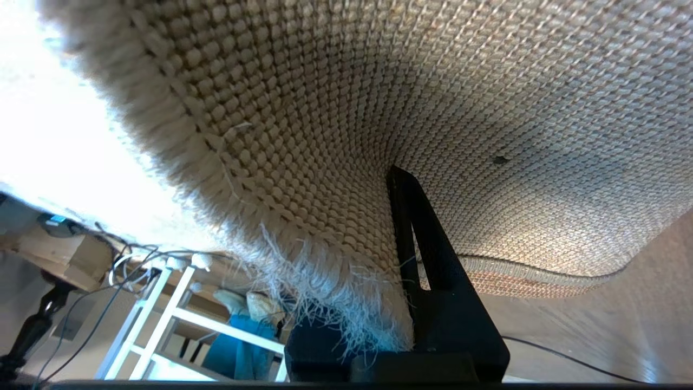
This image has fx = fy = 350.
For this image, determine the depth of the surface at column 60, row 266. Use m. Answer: 1.091 metres
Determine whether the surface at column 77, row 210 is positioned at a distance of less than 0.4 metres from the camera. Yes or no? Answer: no
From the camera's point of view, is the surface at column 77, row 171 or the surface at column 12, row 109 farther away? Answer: the surface at column 77, row 171
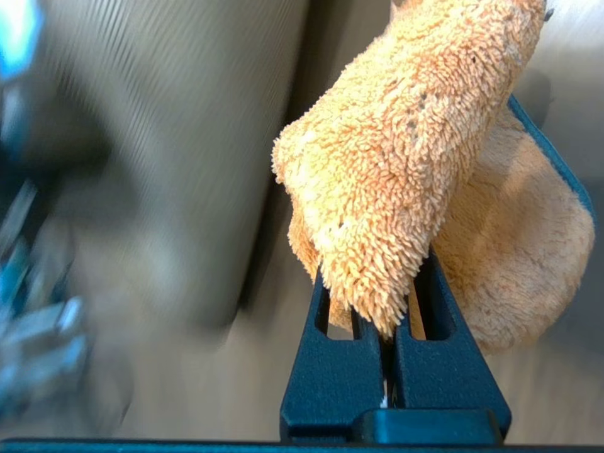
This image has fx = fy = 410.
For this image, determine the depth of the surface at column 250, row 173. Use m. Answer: 0.310 metres
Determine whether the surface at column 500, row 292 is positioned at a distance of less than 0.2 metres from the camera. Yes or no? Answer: yes
